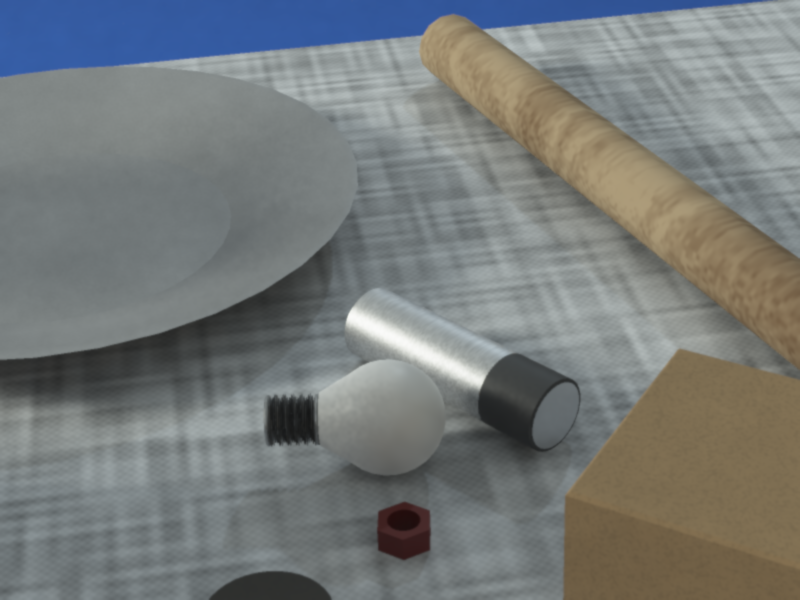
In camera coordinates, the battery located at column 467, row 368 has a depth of 442mm.
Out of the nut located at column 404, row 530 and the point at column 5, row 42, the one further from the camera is the point at column 5, row 42.
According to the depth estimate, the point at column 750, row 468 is 320mm from the camera.
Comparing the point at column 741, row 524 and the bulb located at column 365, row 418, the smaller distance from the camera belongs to the point at column 741, row 524.
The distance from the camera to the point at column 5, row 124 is 600mm.
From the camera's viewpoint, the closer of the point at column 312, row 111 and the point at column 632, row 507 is the point at column 632, row 507.
